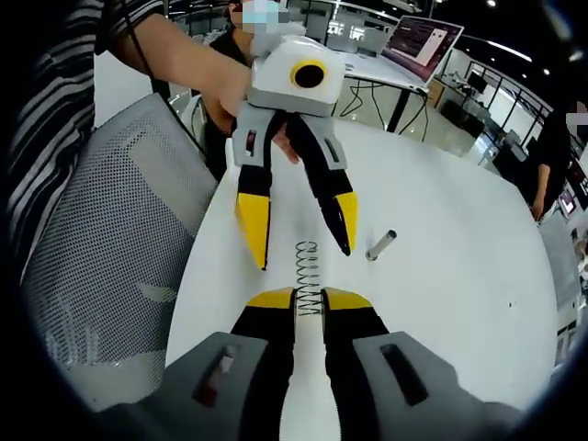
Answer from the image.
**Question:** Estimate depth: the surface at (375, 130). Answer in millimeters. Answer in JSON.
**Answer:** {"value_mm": 475}

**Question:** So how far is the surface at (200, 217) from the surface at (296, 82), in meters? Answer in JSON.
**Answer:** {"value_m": 0.223}

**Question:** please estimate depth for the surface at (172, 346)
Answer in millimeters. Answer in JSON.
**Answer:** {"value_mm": 134}

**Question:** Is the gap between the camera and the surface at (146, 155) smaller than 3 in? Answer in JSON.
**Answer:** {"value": false}

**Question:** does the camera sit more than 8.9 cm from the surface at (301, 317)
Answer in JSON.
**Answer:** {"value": true}

